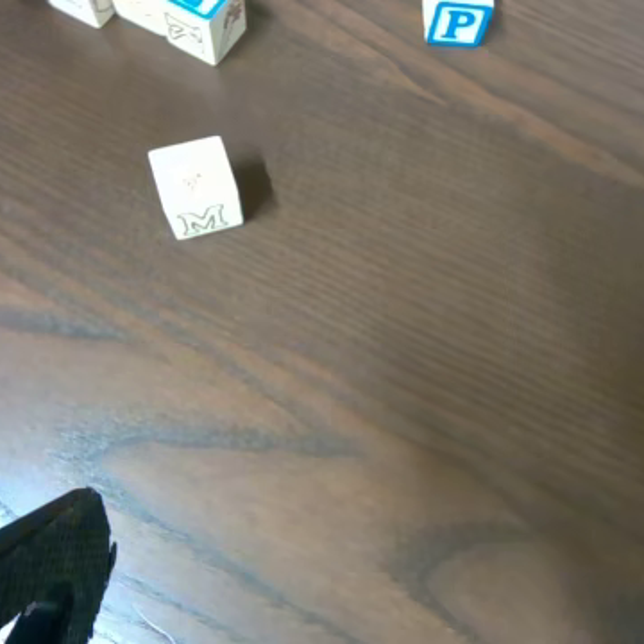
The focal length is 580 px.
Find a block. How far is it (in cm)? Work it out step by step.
Position in the image: (192, 169)
Edge pixels: (185, 143), (208, 231)
Apparent size = sqrt((208 - 185)^2 + (231 - 143)^2) = 91 px
Real size ≈ 3.8 cm
Distance from the camera = focal length * real size / apparent size = 580 * 3.8 / 91 = 24.2 cm
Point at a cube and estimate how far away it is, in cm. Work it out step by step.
Position in the image: (206, 42)
Edge pixels: (167, 33), (242, 33)
Apparent size = 242 - 167 = 75 px
Real size ≈ 3.6 cm
Distance from the camera = focal length * real size / apparent size = 580 * 3.6 / 75 = 27.8 cm
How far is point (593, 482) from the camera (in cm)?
25.4
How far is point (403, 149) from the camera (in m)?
0.290
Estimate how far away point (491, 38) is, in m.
0.319
